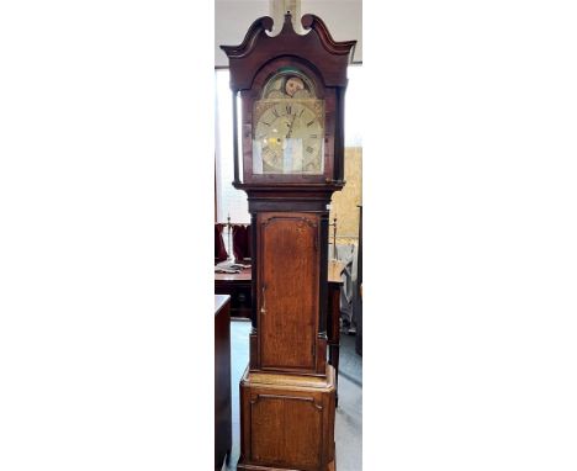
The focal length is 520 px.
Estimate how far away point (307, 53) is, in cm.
221.6
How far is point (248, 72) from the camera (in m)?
2.263
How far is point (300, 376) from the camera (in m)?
2.462
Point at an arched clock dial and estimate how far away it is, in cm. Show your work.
Pixel: (289, 127)
Endpoints: (287, 174), (290, 69)
Span in the image = sqrt((290 - 287)**2 + (174 - 69)**2) = 105 px
True span ~ 46.0 cm
Distance from the camera = focal length * true span / span in the image = 520 * 46.0 / 105 = 227.8 cm
